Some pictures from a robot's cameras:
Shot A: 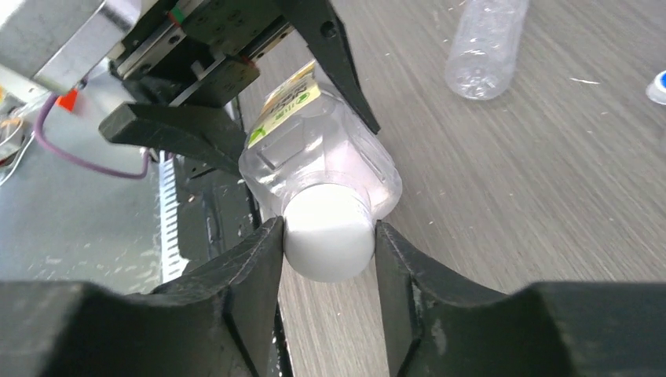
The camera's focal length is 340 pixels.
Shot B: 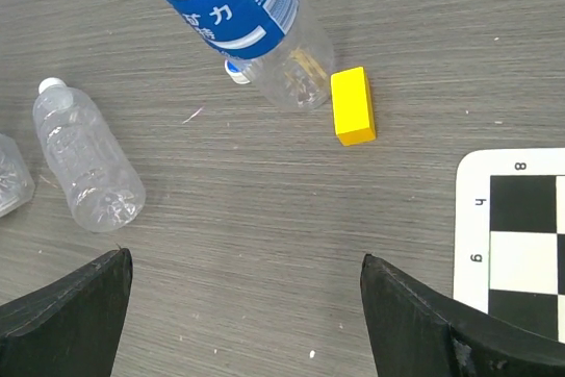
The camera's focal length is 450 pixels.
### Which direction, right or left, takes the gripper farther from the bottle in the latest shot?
Right

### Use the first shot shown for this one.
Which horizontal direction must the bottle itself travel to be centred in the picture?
Left

